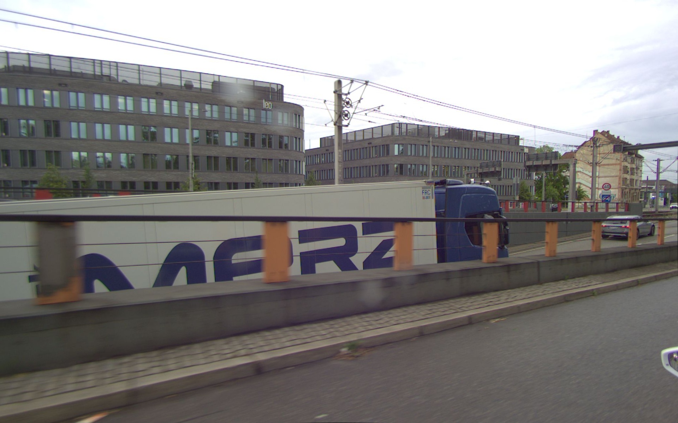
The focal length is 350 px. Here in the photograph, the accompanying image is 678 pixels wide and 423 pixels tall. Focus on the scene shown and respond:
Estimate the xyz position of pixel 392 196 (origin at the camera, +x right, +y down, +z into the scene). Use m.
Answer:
(1.00, -0.34, 6.87)

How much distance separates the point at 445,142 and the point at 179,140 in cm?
4847

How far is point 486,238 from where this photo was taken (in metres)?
6.15

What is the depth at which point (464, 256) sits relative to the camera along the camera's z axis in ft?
27.2

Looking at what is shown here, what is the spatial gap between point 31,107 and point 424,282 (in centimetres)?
5644

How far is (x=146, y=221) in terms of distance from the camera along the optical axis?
469cm

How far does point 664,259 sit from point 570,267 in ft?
18.7

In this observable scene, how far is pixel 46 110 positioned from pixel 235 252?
5355 centimetres

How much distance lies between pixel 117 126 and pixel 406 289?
2075 inches

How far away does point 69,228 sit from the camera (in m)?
4.26

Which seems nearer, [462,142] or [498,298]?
[498,298]

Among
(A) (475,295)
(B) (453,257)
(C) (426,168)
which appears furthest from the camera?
(C) (426,168)

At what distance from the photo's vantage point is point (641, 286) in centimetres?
780

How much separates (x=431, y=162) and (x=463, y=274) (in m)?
65.8

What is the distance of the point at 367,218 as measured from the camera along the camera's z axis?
6611 millimetres

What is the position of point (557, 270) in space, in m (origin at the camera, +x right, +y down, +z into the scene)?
(4.43, 1.12, 7.15)

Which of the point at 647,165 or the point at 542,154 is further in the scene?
the point at 647,165

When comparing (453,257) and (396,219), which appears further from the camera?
(453,257)

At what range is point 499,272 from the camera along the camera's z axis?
6.12 m

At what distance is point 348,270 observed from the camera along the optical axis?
21.0ft

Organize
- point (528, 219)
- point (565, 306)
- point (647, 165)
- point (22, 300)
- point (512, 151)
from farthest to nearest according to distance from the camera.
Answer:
point (512, 151) > point (647, 165) > point (528, 219) > point (565, 306) > point (22, 300)

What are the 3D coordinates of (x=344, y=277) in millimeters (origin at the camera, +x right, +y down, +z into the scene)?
(49, 1116, 6386)

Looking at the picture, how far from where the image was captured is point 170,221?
15.9 ft
